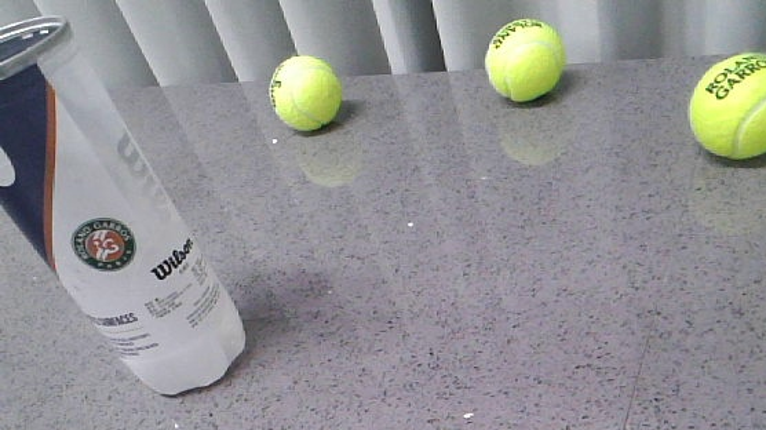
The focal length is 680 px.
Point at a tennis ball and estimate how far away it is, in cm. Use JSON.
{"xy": [746, 99], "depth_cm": 43.7}
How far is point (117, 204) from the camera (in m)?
0.34
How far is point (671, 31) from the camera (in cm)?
63.2
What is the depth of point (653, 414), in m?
0.34
